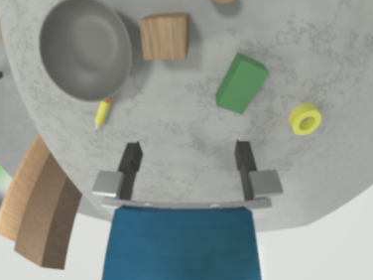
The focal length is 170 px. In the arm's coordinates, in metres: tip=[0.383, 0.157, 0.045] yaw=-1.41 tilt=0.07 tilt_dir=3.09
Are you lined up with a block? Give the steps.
Block: at (240, 83)
Going straight down, the gripper lands at: (192, 74)
Gap right in the image ≈ 0.057 m
Gap up in the image ≈ 0.001 m
Image right, in the arm's axes = (cos(yaw), sin(yaw)) = (cos(-1.41), sin(-1.41)) = (0.160, -0.987)
Image up, in the arm's axes = (-sin(yaw), cos(yaw)) = (0.987, 0.160)
Move = gap right · image right + gap up · image up = 0.057 · (0.160, -0.987) + 0.001 · (0.987, 0.160) = (0.010, -0.056) m
Goal = tip + move = (0.383, 0.157) + (0.010, -0.056) = (0.393, 0.101) m
Length of the move = √(0.010² + (-0.056)²) = 0.057 m
Lined up (within 0.02 m)? 0.057 ≥ 0.02, so no
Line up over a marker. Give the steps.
Marker: at (102, 112)
Going straight down, the gripper lands at: (192, 74)
Gap right in the image ≈ -0.143 m
Gap up in the image ≈ -0.046 m
Image right, in the arm's axes = (cos(yaw), sin(yaw)) = (cos(-1.41), sin(-1.41)) = (0.160, -0.987)
Image up, in the arm's axes = (-sin(yaw), cos(yaw)) = (0.987, 0.160)
Move = gap right · image right + gap up · image up = -0.143 · (0.160, -0.987) + (-0.046) · (0.987, 0.160) = (-0.068, 0.134) m
Goal = tip + move = (0.383, 0.157) + (-0.068, 0.134) = (0.315, 0.291) m
Length of the move = √((-0.068)² + 0.134²) = 0.150 m
Lined up already (within 0.02 m)? 0.150 ≥ 0.02, so no
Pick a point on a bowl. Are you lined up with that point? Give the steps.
Bowl: at (85, 49)
Going straight down, the gripper lands at: (192, 74)
Gap right in the image ≈ -0.140 m
Gap up in the image ≈ 0.055 m
Image right, in the arm's axes = (cos(yaw), sin(yaw)) = (cos(-1.41), sin(-1.41)) = (0.160, -0.987)
Image up, in the arm's axes = (-sin(yaw), cos(yaw)) = (0.987, 0.160)
Move = gap right · image right + gap up · image up = -0.140 · (0.160, -0.987) + 0.055 · (0.987, 0.160) = (0.032, 0.147) m
Goal = tip + move = (0.383, 0.157) + (0.032, 0.147) = (0.415, 0.304) m
Length of the move = √(0.032² + 0.147²) = 0.150 m
Lined up (within 0.02 m)? 0.150 ≥ 0.02, so no
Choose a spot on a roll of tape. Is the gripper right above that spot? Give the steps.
Roll of tape: at (306, 124)
Going straight down, the gripper lands at: (192, 74)
Gap right in the image ≈ 0.196 m
Gap up in the image ≈ -0.082 m
Image right, in the arm's axes = (cos(yaw), sin(yaw)) = (cos(-1.41), sin(-1.41)) = (0.160, -0.987)
Image up, in the arm's axes = (-sin(yaw), cos(yaw)) = (0.987, 0.160)
Move = gap right · image right + gap up · image up = 0.196 · (0.160, -0.987) + (-0.082) · (0.987, 0.160) = (-0.050, -0.207) m
Goal = tip + move = (0.383, 0.157) + (-0.050, -0.207) = (0.333, -0.050) m
Length of the move = √((-0.050)² + (-0.207)²) = 0.213 m
Lined up (within 0.02 m)? 0.213 ≥ 0.02, so no
